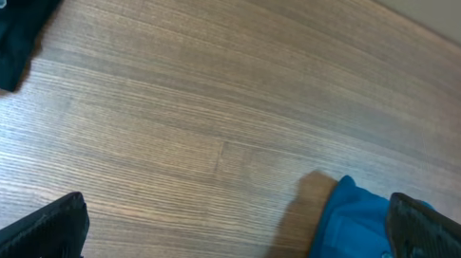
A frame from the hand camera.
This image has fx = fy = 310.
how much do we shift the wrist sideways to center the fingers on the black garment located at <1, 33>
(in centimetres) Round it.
That's 21 centimetres to the left.
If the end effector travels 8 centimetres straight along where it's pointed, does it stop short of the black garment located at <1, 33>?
yes
